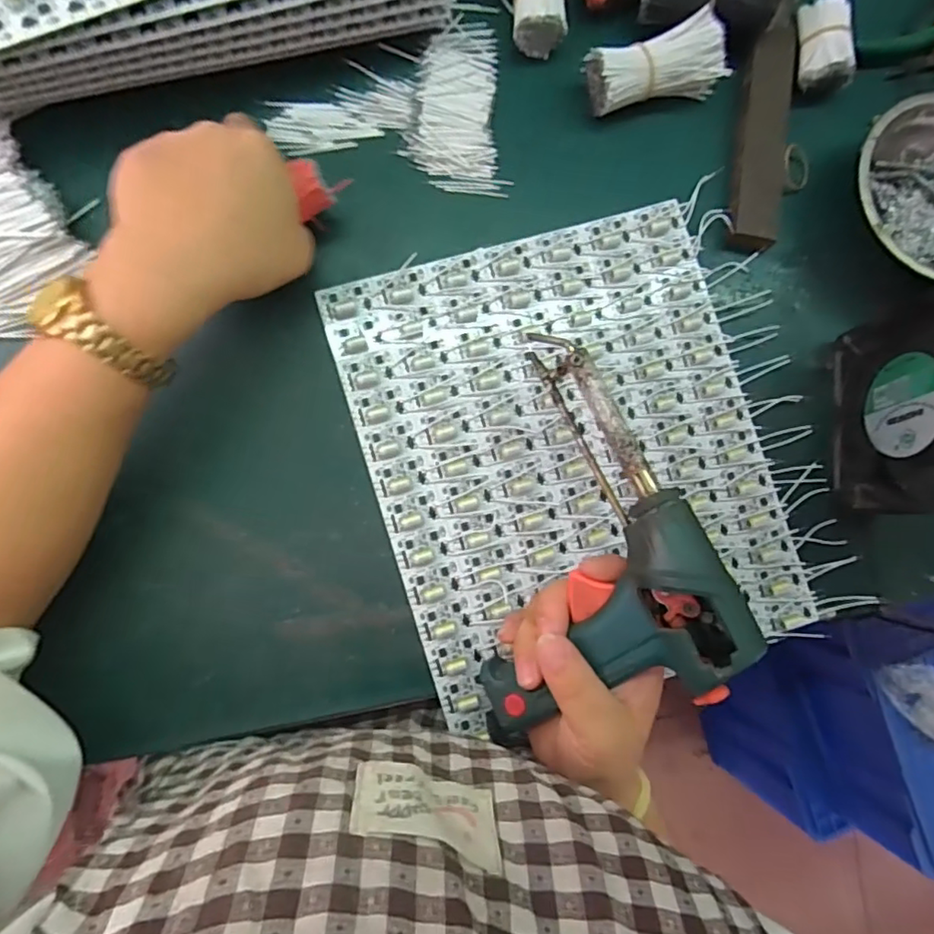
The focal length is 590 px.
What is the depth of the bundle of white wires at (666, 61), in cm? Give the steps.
Opposite edges: (589, 97), (725, 44)
Physical size ≈ 9.4 cm
Apparent size = √((725 - 589)² + (97 - 44)²) = 146 px
Distance from the camera = focal length · physical size / apparent size = 590 · 9.4 / 146 = 38.0 cm
